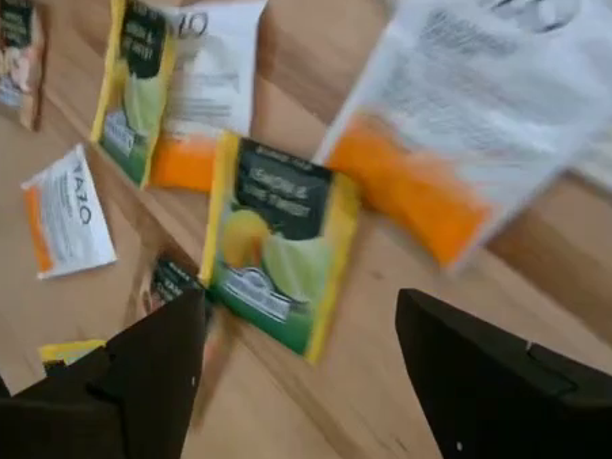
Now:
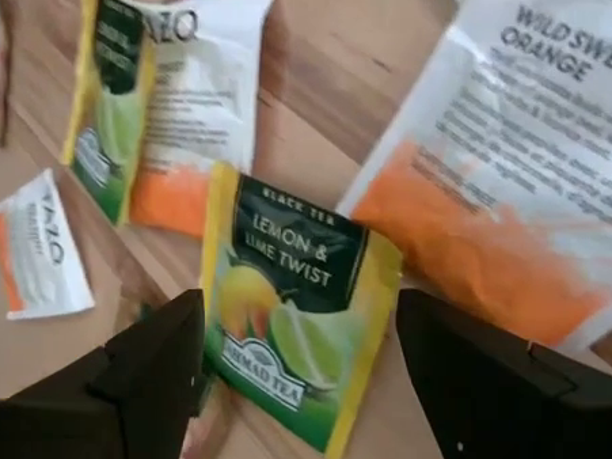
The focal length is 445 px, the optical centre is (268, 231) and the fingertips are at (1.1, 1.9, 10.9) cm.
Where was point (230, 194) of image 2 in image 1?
[232, 155]
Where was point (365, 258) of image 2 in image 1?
[333, 194]
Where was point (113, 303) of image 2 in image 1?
[133, 256]
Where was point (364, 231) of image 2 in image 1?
[333, 174]
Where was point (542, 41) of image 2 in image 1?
[449, 32]
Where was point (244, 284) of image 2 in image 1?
[243, 224]
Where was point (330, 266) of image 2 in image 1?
[309, 202]
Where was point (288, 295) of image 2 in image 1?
[277, 228]
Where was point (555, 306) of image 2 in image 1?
[461, 218]
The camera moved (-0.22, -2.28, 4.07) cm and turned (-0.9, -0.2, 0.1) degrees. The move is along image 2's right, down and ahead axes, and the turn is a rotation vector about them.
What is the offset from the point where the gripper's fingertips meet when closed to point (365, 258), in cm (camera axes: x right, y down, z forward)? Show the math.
Match in image 1: (333, 194)
Lens distortion: small
Corrected for the turn = (333, 194) rotated by (0.9, 0.2, -0.1) degrees = (335, 187)
Parallax in y = 187 - 258 = -71 px
Pixels from centre = 187 - 231 = -44 px
Depth = (focal length * move down - pixels from centre * move ahead) / parallax = (445 * (-2.28) - (-44) * 4.07) / (-71) = (-1014.6 - (-179.08)) / (-71) = -835.52 / (-71) = 11.8 cm
Right of the camera = (x - centre x) * depth / focal length = (365 - 268) * 11.8 / 445 = 2.6 cm
Down from the camera = (y - centre y) * depth / focal length = (258 - 231) * 11.8 / 445 = 0.7 cm
From the fingertips = (right, down, depth) - fingertips = (2.6, 0.7, 11.8) - (1.1, 1.9, 10.9) = (1.5, -1.2, 0.9) cm
Would closing now pinch that exact spot? maybe
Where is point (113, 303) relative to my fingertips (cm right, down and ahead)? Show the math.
Match in image 1: (133, 256)
Lens distortion: small
Corrected for the turn = (133, 256) rotated by (0.9, 0.2, -0.1) degrees = (135, 249)
Parallax in y = 249 - 303 = -54 px
Pixels from centre = 249 - 231 = 18 px
Depth = (focal length * move down - pixels from centre * move ahead) / parallax = (445 * (-2.28) - 18 * 4.07) / (-54) = (-1014.6 - 73.26) / (-54) = -1087.86 / (-54) = 20.1 cm
Right of the camera = (x - centre x) * depth / focal length = (113 - 268) * 20.1 / 445 = -7.0 cm
Down from the camera = (y - centre y) * depth / focal length = (303 - 231) * 20.1 / 445 = 3.3 cm
From the fingertips = (right, down, depth) - fingertips = (-7.0, 3.3, 20.1) - (1.1, 1.9, 10.9) = (-8.1, 1.4, 9.2) cm
Would closing now pinch that exact spot? no
